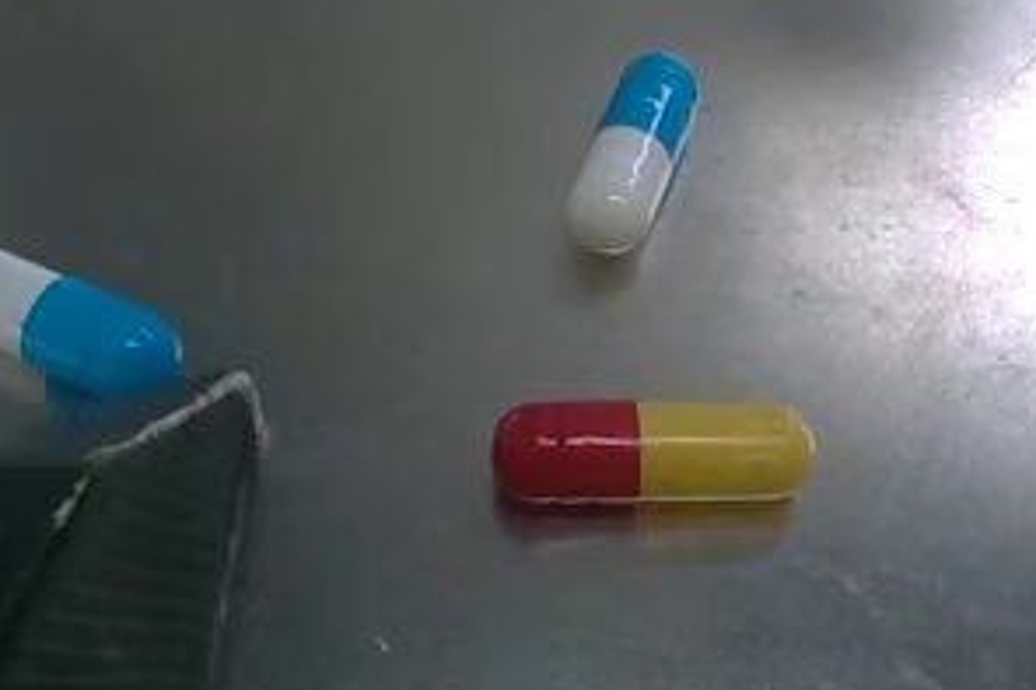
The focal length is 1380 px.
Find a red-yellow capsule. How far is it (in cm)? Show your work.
Location: (561, 450)
Endpoints: (495, 453), (813, 453)
Apparent span = 813 − 495 = 318 px
Actual span ≈ 2.3 cm
Distance from the camera = focal length × actual span ÷ apparent span = 1380 × 2.3 ÷ 318 = 10.0 cm
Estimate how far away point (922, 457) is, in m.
0.105
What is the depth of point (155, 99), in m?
0.121
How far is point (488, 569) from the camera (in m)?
0.098
